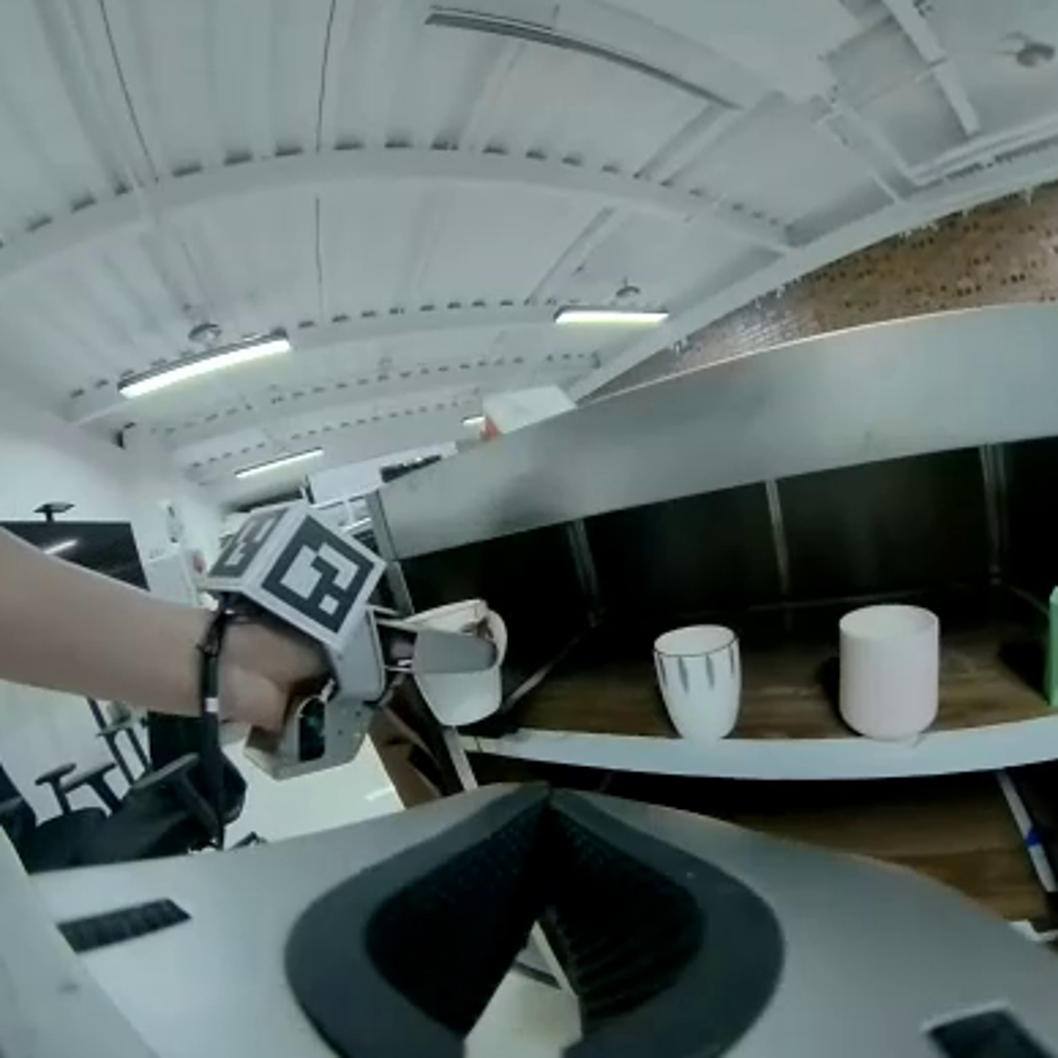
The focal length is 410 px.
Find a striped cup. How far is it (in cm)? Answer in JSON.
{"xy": [696, 677], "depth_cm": 33.9}
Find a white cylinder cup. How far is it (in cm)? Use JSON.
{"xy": [890, 672], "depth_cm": 26.9}
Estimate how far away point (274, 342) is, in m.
2.011
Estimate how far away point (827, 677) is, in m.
0.399
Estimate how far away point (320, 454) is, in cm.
449.8
